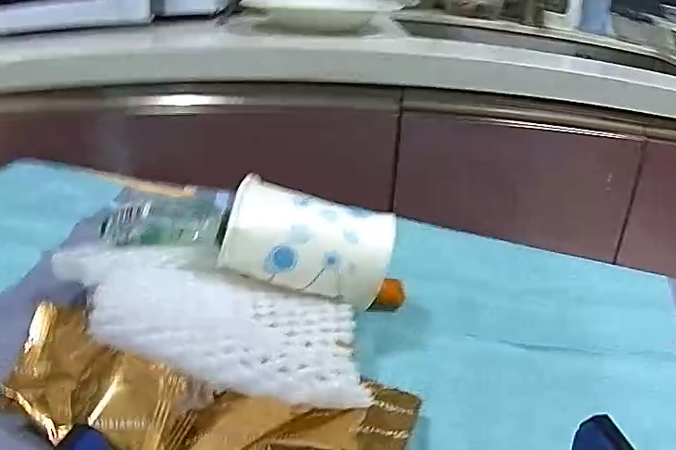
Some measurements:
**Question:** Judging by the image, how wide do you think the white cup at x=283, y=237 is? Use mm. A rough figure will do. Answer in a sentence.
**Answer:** From the image, the width of the white cup at x=283, y=237 is estimated at 46mm.

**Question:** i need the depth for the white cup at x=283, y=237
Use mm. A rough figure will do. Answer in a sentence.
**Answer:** In this image, the depth of the white cup at x=283, y=237 is roughly 255mm.

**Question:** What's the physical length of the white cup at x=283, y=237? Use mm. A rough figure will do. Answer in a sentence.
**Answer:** The object referred to as the white cup at x=283, y=237 is roughly 77mm long.

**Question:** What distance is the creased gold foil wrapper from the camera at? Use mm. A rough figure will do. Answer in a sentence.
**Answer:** From the lens, the creased gold foil wrapper is about 220mm away.

